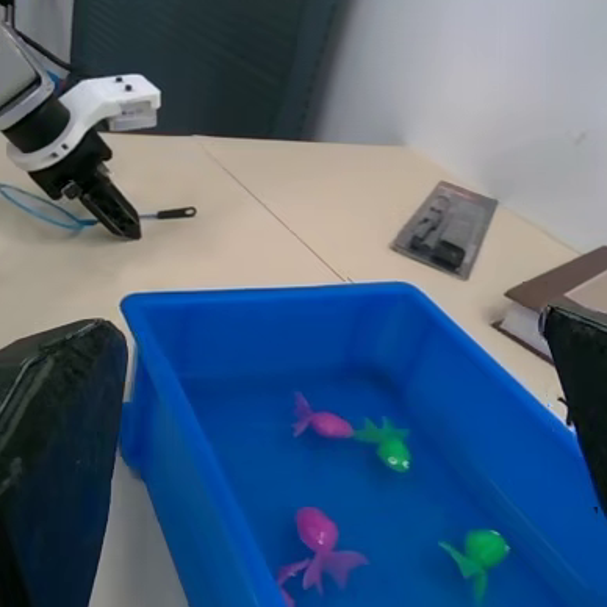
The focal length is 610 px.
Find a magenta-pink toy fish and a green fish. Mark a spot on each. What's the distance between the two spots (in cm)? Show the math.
Magenta-pink toy fish: at (319, 532), depth: about 28.1 cm
Green fish: at (487, 546), depth: about 29.5 cm
Difference across the image: about 8.3 cm
Depth difference = 29.5 - 28.1 = 1.4 cm
Distance = sqrt(difference across the image^2 + depth difference^2) = sqrt(8.3^2 + 1.4^2) = 8.4 cm
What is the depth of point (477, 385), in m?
0.345
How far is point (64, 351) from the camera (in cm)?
7.9
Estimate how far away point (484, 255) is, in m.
0.655
